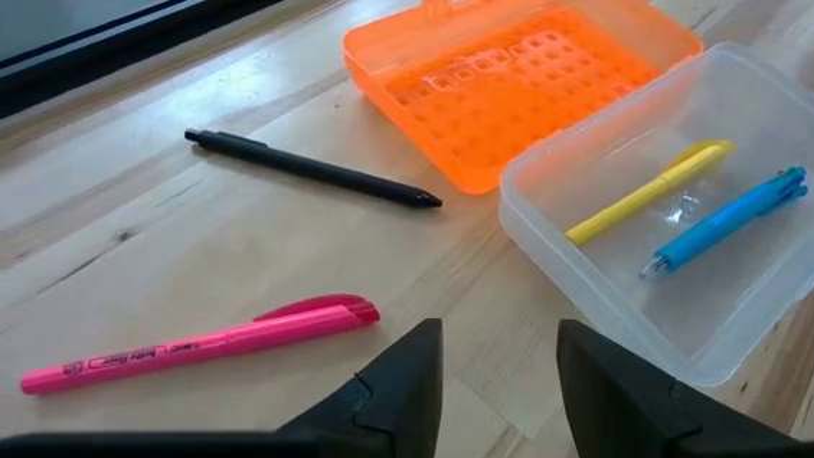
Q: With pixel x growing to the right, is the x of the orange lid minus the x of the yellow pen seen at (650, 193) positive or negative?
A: Negative.
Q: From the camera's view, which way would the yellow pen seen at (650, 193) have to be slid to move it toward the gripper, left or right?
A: Left.
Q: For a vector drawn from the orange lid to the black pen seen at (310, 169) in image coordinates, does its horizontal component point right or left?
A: Left.
